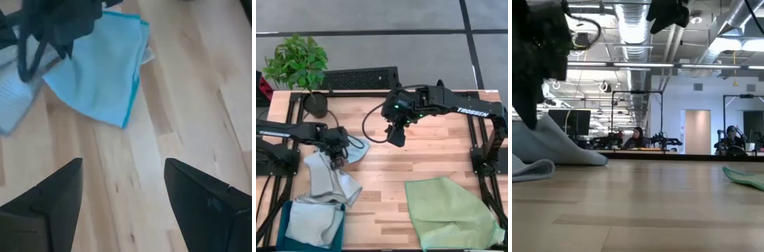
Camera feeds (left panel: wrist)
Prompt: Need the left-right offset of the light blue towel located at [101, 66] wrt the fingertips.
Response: Left 0.013 metres

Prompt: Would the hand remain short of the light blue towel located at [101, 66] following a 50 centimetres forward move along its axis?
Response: No

